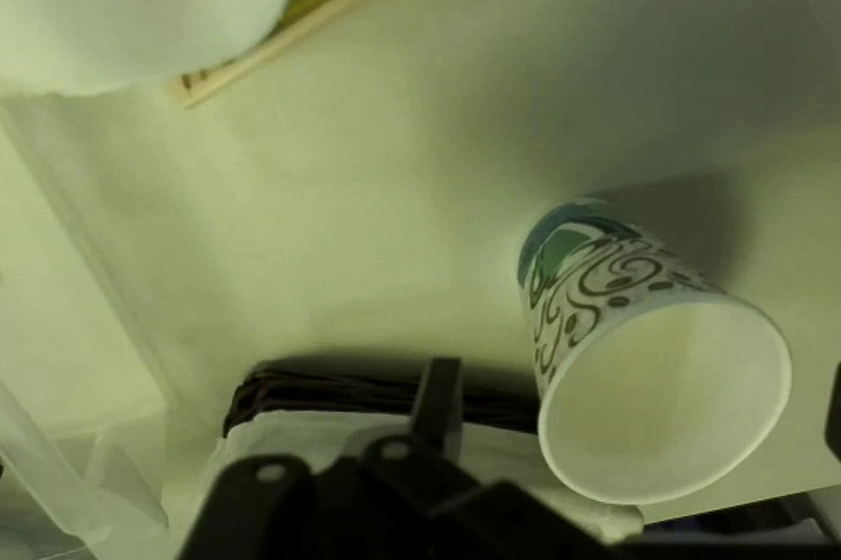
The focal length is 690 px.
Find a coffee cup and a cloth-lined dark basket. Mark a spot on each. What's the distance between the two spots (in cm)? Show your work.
Coffee cup: at (651, 368), depth ≈ 25.4 cm
Cloth-lined dark basket: at (314, 392), depth ≈ 30.8 cm
Gap in the image plane ≈ 14.1 cm
Depth gap = 30.8 - 25.4 = 5.4 cm
Straight-line distance = √(gap in the image plane² + depth gap²) = √(14.1² + 5.4²) = 15.1 cm
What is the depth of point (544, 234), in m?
0.291
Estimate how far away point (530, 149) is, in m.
0.290
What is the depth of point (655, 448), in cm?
26.1
